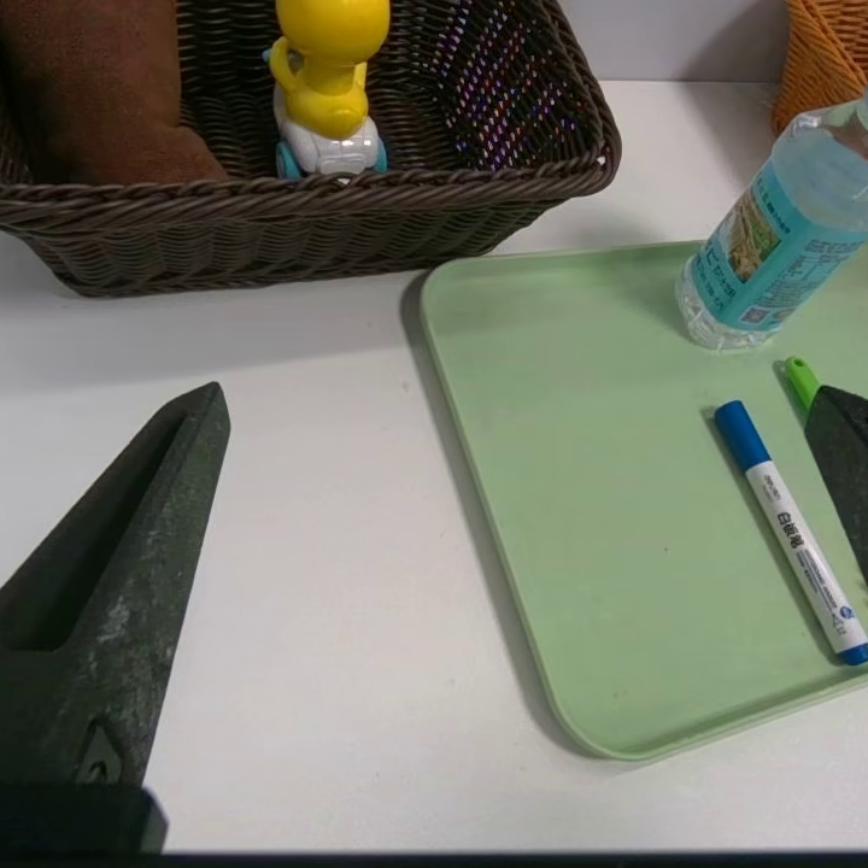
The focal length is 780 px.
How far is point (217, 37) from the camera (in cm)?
42.8
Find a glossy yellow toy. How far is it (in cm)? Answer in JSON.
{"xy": [320, 100], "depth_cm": 39.5}
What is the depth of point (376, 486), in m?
0.37
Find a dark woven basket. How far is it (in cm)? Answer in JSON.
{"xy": [491, 116], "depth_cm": 45.4}
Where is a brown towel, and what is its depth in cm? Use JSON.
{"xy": [89, 46], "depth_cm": 33.5}
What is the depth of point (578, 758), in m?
0.33
